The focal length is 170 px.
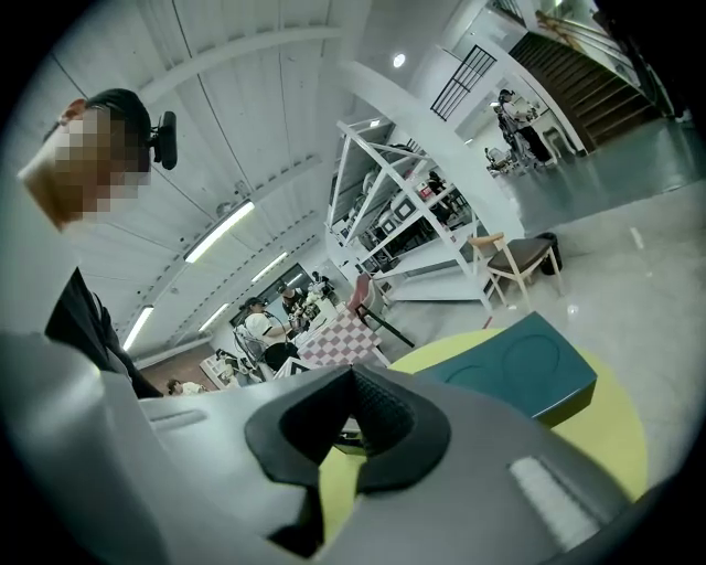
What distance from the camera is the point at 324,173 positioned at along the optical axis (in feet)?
8.986

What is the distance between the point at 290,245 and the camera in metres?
4.358

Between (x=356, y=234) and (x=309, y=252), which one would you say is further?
(x=309, y=252)

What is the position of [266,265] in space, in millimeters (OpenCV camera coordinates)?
(-2195, -419, 3948)

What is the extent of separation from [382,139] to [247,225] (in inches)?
102.30

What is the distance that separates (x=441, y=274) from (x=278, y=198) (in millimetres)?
2968

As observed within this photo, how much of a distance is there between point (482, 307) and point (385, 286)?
9.769 ft

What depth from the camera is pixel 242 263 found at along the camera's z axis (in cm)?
359.3

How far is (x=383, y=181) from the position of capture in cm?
123.5

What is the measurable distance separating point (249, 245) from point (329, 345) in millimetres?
3059

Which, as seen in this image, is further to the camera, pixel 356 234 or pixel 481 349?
pixel 356 234

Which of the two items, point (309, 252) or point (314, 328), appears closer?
point (314, 328)

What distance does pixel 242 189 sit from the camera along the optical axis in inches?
75.23

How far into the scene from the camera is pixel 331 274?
14.737ft

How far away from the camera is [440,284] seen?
6.232 feet

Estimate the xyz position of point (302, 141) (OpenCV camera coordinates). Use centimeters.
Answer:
(-72.5, -202.3, 194.3)

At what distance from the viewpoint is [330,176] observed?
2741 millimetres
